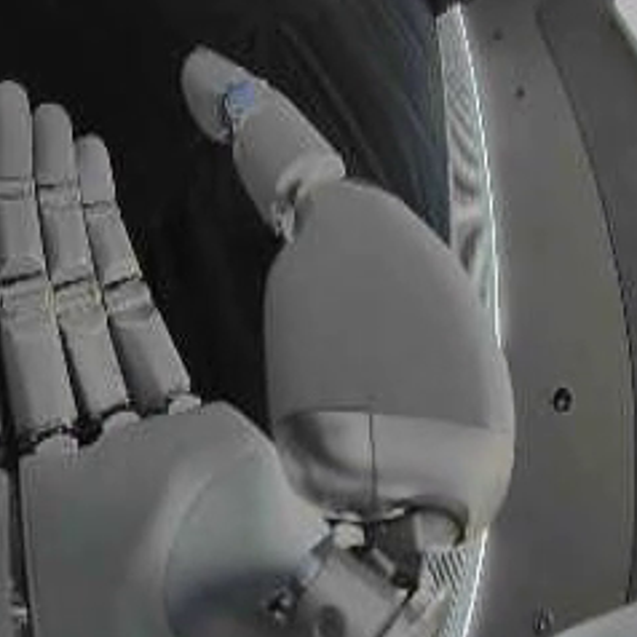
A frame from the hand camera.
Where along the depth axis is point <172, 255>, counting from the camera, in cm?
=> It's 54.6 centimeters away.
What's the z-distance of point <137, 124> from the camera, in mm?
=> It's about 500 millimeters away.
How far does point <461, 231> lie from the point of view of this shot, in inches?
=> Estimated at 78.0 inches.
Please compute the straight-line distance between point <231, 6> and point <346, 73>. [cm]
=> Looks like 54.6 centimeters.
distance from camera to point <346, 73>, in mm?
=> It's 1155 millimeters away.
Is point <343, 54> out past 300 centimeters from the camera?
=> no
